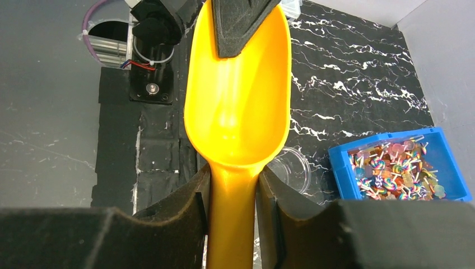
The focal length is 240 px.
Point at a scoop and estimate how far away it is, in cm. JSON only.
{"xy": [238, 89], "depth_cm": 15.9}
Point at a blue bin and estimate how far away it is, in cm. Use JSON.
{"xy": [439, 157], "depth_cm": 49.7}
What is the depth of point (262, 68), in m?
0.154
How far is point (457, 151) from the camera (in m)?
0.655
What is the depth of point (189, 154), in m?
0.403
